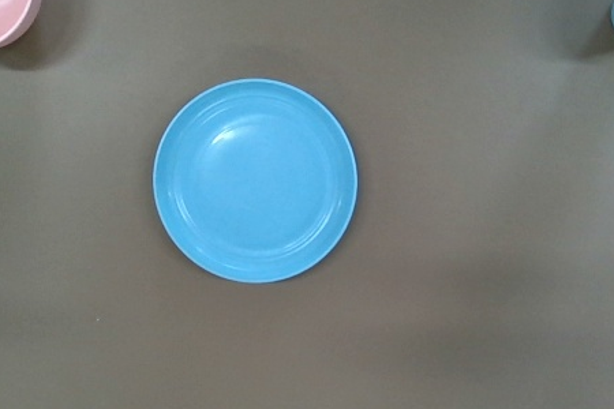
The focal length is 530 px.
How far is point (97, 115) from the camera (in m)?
0.530
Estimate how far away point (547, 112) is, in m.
0.526
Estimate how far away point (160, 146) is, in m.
0.510
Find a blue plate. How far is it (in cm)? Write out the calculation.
Position in the image: (254, 173)
Edge pixels: (153, 180), (356, 180)
Size in the image = 356 − 153 = 203 px
Actual size ≈ 20.0 cm
Depth = focal length × actual size / size in the image = 530 × 20.0 / 203 = 52.2 cm
